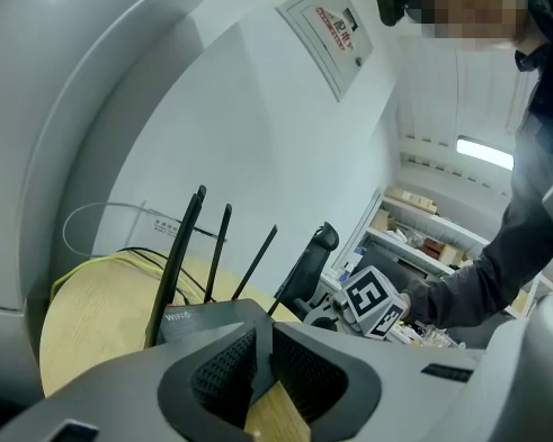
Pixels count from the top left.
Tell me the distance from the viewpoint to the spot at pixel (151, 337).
13.4 centimetres.
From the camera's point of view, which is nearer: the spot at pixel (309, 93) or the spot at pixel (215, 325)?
The spot at pixel (215, 325).
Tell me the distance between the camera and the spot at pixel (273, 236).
36.7 centimetres.
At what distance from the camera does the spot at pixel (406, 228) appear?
201.0 centimetres.
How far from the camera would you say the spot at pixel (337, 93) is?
69.0 centimetres.
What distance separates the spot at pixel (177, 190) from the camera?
45.3 centimetres.
